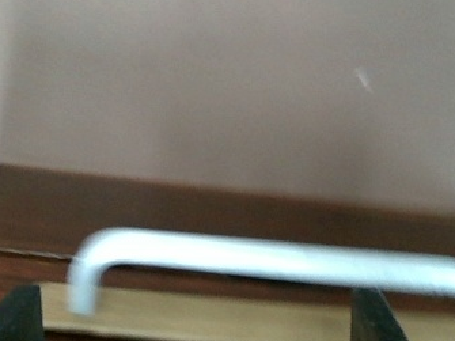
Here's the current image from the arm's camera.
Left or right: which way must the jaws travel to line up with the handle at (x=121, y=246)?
left
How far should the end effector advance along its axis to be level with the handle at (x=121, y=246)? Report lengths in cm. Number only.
3.3
